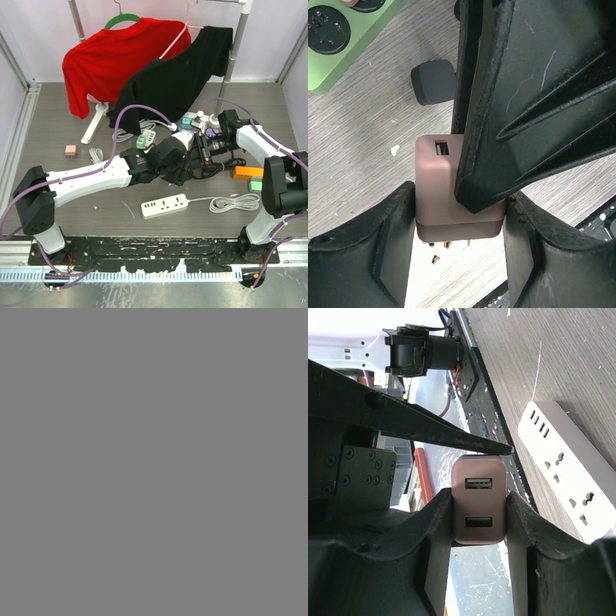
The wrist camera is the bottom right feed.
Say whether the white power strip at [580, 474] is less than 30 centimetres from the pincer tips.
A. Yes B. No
A. Yes
